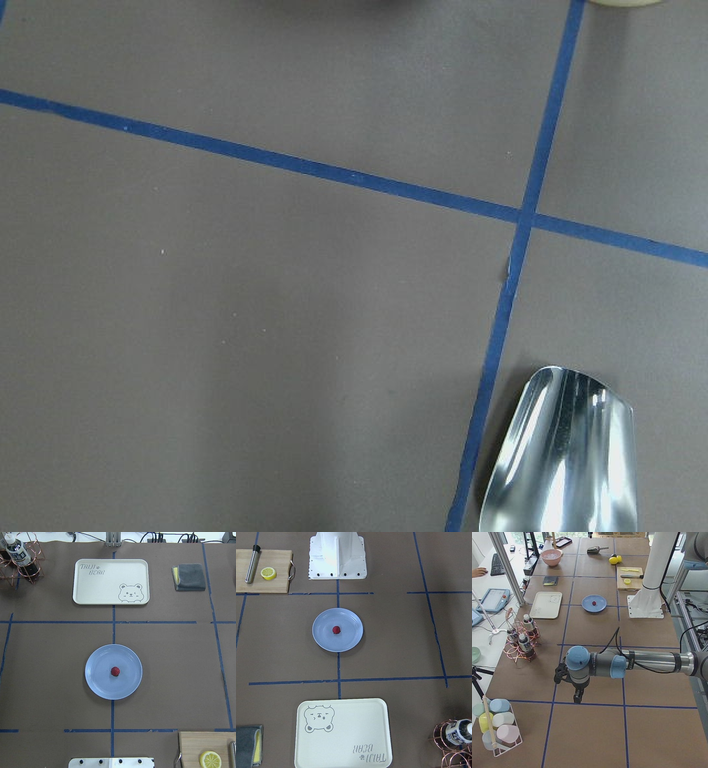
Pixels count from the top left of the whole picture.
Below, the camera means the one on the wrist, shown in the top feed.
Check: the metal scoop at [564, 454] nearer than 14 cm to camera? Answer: no
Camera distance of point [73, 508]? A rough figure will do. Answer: 36 cm
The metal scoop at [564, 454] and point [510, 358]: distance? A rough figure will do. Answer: 7 cm
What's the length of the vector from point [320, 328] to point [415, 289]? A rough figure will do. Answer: 7 cm
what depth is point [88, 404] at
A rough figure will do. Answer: 36 cm
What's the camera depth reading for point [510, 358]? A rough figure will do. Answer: 35 cm
